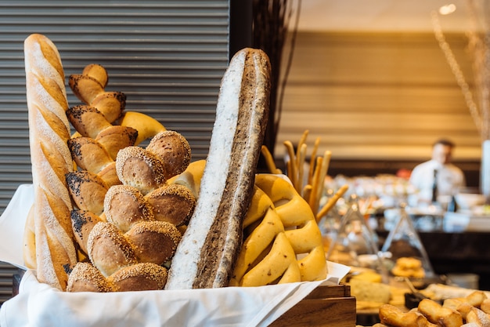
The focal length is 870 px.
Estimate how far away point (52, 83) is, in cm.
169.7
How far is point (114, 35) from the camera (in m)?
1.94
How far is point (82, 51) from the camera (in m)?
1.94
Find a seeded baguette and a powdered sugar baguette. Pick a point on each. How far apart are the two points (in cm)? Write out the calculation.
Seeded baguette: at (227, 177), depth ≈ 152.9 cm
Powdered sugar baguette: at (50, 161), depth ≈ 160.0 cm
Offset across the image ≈ 33.0 cm
Depth offset = 160.0 − 152.9 = 7.1 cm
Total distance = √(offset across the image² + depth offset²) = √(33.0² + 7.1²) = 33.8 cm
